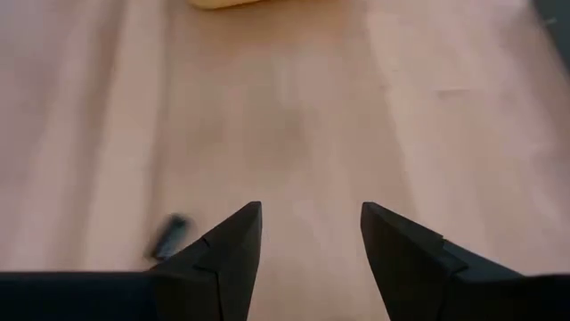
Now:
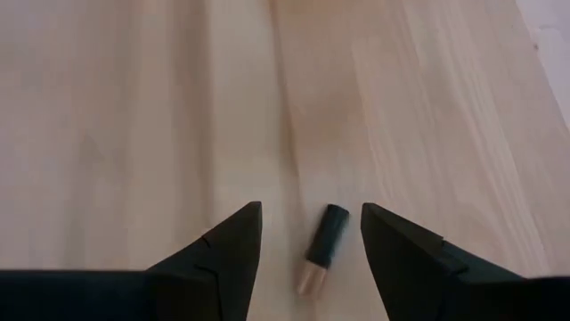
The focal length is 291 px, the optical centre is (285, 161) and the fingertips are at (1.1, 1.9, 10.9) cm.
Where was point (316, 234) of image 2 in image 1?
[159, 239]
